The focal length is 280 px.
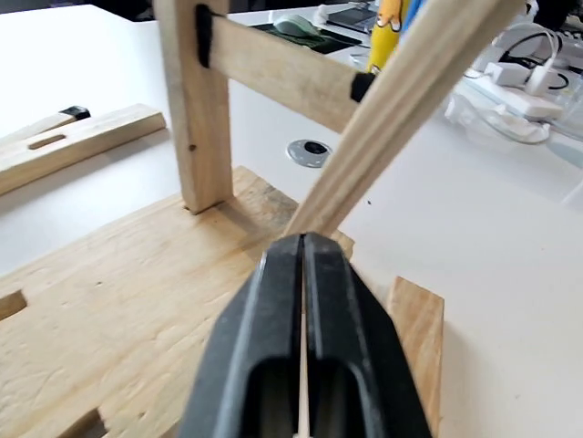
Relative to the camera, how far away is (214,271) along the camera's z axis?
0.572 ft

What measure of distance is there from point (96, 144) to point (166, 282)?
0.194m

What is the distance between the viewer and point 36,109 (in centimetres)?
31.6

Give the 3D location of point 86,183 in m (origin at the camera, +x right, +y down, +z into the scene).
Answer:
(-0.185, -0.044, 0.245)

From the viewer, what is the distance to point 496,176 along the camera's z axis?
0.348 meters

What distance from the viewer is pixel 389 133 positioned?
0.097 metres

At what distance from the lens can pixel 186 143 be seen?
0.174 metres

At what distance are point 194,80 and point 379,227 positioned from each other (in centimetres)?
18.6

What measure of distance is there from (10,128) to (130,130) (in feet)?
0.425

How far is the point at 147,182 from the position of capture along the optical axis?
256mm

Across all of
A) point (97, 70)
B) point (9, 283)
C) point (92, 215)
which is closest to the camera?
point (9, 283)

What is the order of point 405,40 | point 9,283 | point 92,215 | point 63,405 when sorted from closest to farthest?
point 405,40 < point 63,405 < point 9,283 < point 92,215

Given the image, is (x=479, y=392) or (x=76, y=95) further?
(x=76, y=95)

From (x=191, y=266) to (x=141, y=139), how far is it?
0.674ft

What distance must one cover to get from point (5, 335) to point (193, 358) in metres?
0.093

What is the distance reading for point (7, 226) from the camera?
203 mm

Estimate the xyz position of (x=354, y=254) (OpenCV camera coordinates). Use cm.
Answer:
(5.0, 1.7, 23.0)

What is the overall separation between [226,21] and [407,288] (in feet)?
0.617

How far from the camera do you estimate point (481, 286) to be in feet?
0.728

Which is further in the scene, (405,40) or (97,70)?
(97,70)

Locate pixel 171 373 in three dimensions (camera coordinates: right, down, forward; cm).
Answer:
(-6.0, 6.8, 13.4)

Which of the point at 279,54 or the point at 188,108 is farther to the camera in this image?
the point at 188,108

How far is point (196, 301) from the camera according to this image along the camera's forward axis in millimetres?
159
